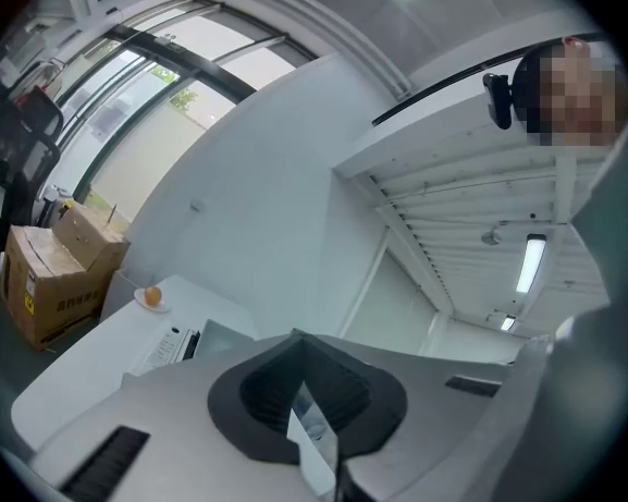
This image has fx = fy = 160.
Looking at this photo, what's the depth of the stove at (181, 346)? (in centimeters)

30.7 centimeters, roughly.

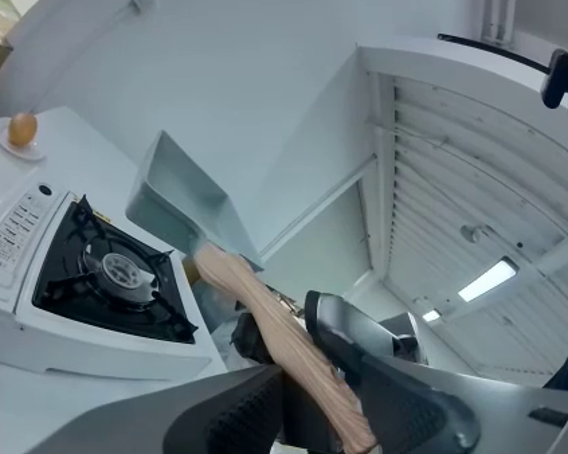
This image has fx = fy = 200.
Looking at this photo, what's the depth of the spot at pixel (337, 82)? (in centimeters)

137.8 centimeters, roughly.

